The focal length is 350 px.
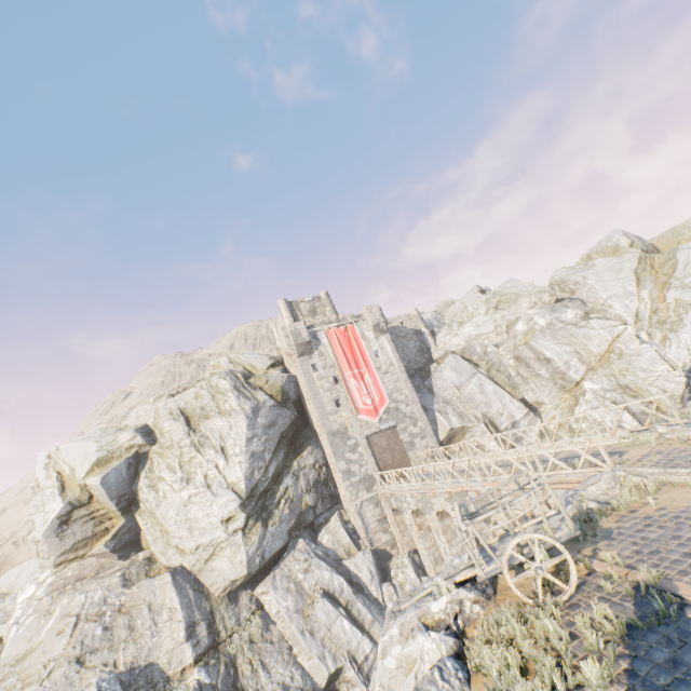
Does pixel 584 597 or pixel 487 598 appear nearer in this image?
pixel 584 597

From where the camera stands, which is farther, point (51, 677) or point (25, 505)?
point (25, 505)

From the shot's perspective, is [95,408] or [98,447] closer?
[98,447]

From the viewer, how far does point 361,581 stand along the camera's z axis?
22.3 metres

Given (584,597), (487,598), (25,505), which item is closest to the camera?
(584,597)

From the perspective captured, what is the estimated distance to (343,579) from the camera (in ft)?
70.9

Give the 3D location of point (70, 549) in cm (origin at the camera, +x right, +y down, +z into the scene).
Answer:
(-1828, 1354, 2298)

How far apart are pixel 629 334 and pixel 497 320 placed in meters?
10.8

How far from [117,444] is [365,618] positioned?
2042 centimetres

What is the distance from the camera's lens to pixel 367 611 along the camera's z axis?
20.5 meters

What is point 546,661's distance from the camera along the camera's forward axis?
15.3 ft

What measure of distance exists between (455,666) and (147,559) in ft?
79.3

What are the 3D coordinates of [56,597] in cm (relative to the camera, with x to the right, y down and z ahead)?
(-1741, 1520, 2083)

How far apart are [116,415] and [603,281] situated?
8237cm

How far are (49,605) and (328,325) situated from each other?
25.5 metres

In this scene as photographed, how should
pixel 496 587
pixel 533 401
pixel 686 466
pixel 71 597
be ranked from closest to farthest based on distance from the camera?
pixel 496 587
pixel 686 466
pixel 71 597
pixel 533 401

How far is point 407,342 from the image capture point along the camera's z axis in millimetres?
36188

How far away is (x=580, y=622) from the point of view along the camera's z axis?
5262 millimetres

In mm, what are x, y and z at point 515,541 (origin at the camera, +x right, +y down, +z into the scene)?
(3145, 3625, 6391)

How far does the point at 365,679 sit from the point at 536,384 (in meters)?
24.2

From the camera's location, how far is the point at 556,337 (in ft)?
97.1

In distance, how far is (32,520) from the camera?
78.3 feet

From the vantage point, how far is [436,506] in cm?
1983
